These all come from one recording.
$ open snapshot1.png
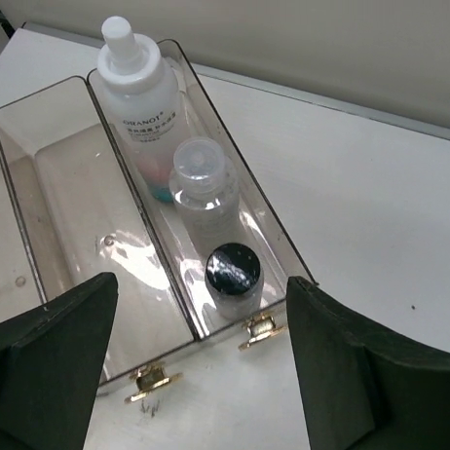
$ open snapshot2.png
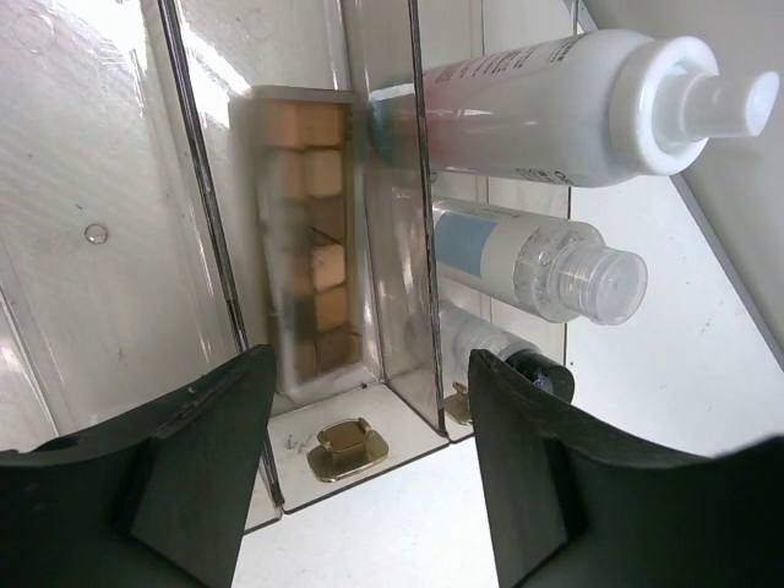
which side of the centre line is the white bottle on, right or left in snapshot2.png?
right

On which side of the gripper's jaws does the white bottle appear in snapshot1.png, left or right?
left

